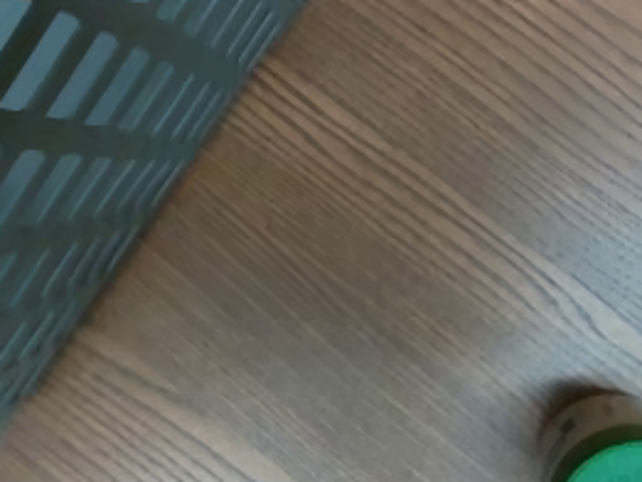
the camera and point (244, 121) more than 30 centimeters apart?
Yes.
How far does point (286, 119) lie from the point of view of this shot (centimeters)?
Its depth is about 39.5 centimeters.
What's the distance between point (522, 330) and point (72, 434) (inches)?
Roughly 9.4 inches.
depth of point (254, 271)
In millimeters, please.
Roughly 399 millimeters.
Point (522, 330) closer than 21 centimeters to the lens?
No.
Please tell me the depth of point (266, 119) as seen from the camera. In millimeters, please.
I'd estimate 397 millimeters.
